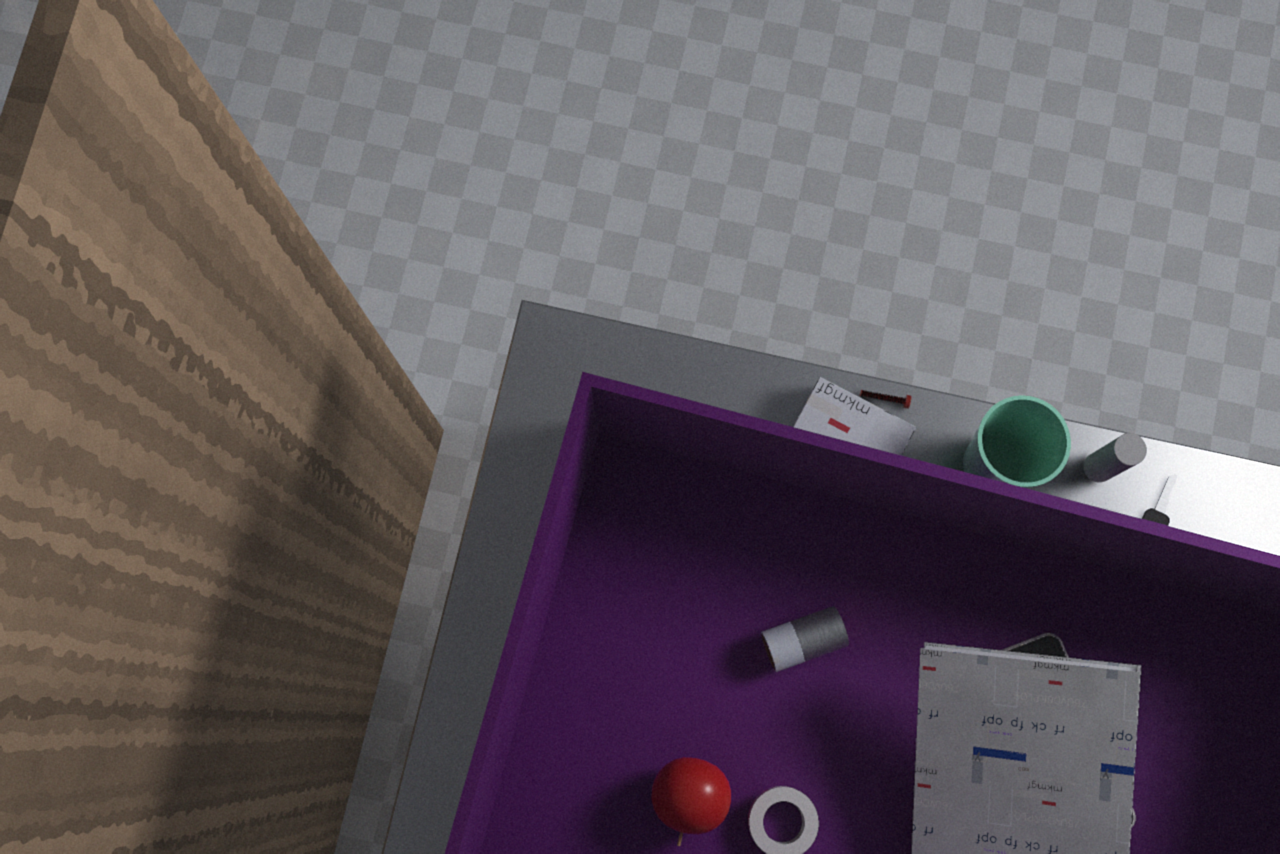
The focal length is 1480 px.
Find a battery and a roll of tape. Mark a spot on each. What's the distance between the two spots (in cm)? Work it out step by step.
Battery: at (805, 638), depth ≈ 113.9 cm
Roll of tape: at (806, 814), depth ≈ 112.7 cm
Difference across the image ≈ 13.2 cm
Depth difference = 113.9 − 112.7 = 1.2 cm
Straight-line distance = √(difference across the image² + depth difference²) = √(13.2² + 1.2²) = 13.3 cm
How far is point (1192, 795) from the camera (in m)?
1.147
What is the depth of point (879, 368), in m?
2.043
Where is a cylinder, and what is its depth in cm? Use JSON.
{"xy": [1115, 457], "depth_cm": 112.4}
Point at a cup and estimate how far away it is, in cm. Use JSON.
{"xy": [1019, 443], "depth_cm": 118.7}
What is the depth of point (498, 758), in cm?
108.6
